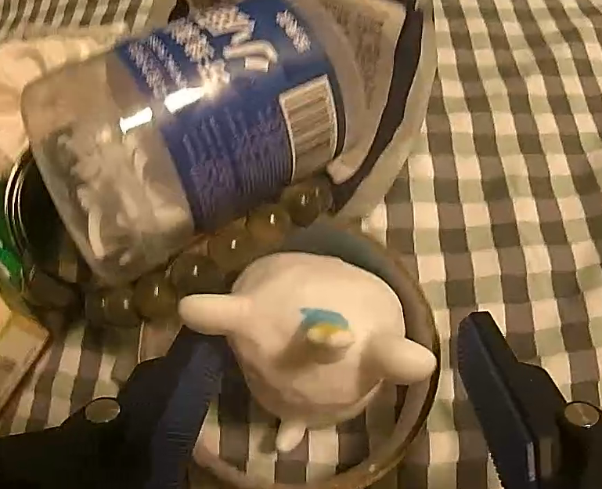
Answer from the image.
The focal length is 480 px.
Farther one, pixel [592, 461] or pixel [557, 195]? Depth comparison of pixel [592, 461] and pixel [557, 195]: the farther is pixel [557, 195].
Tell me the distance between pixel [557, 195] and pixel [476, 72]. Pixel [476, 72] lies at a distance from pixel [557, 195] of about 6.6 cm.
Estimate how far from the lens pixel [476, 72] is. The z-distance from the camera to pixel [476, 72] is 18.5 cm.
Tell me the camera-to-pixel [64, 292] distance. Pixel [64, 292] is at a depth of 14.6 cm.
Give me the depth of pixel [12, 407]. Pixel [12, 407] lies at roughly 15.0 cm from the camera.
